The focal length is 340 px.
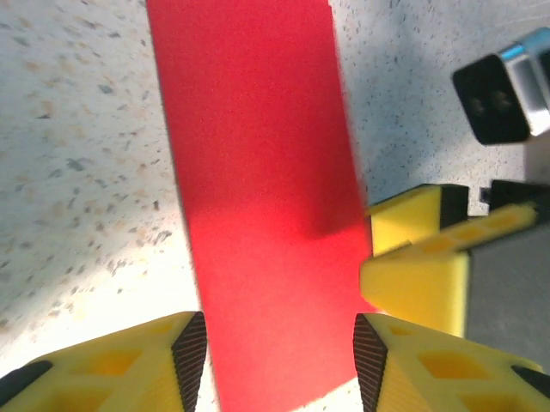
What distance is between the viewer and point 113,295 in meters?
0.117

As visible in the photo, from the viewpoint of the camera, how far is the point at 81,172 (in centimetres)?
10.6

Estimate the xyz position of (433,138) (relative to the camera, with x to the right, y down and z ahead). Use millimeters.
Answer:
(119, -50, 250)

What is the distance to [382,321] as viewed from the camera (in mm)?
81

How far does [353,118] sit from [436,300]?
0.374 ft

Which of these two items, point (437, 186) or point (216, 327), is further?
point (437, 186)

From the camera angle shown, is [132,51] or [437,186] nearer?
[132,51]

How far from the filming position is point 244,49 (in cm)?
13.9

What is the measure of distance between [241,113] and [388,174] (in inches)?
4.65

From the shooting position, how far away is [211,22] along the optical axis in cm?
12.8

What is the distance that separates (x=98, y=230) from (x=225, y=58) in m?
0.081

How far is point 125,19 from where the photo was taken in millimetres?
109

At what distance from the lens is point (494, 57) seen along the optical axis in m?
0.142

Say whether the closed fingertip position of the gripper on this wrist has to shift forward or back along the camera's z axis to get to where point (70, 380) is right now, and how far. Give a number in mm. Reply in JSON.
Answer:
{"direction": "back", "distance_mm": 35}

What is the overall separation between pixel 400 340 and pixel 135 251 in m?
0.092

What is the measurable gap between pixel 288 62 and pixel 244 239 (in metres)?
0.084

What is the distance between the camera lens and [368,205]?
0.679 ft

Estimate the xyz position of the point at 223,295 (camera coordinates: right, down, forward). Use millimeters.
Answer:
(-23, 39, 145)

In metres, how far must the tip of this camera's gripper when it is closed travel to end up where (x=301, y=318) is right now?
0.088

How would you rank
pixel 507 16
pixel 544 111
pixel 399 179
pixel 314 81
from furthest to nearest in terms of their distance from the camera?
pixel 507 16 → pixel 399 179 → pixel 314 81 → pixel 544 111

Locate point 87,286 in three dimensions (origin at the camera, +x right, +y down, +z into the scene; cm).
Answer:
(-6.3, 2.7, 11.1)

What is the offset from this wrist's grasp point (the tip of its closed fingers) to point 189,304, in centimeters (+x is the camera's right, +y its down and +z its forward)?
(-3.6, 0.6, 4.3)

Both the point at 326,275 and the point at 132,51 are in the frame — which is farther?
the point at 326,275

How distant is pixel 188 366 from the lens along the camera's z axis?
0.080 metres

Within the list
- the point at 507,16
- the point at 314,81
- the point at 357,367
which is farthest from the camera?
the point at 507,16

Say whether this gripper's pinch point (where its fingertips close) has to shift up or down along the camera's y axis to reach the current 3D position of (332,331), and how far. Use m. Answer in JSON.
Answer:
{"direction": "down", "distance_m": 0.038}

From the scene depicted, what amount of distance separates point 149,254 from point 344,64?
0.450ft
